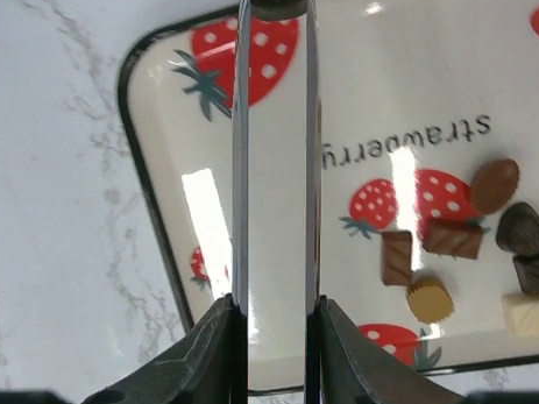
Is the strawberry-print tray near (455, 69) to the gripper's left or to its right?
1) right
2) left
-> 1
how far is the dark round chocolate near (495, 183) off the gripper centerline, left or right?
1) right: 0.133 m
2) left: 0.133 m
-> 1
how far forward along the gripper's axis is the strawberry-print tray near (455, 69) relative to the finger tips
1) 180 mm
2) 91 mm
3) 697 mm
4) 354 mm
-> 1
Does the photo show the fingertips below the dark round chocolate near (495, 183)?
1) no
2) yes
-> 2
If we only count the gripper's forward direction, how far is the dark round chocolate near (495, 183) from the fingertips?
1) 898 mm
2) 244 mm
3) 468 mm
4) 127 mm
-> 4
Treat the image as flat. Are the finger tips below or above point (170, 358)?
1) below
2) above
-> 2
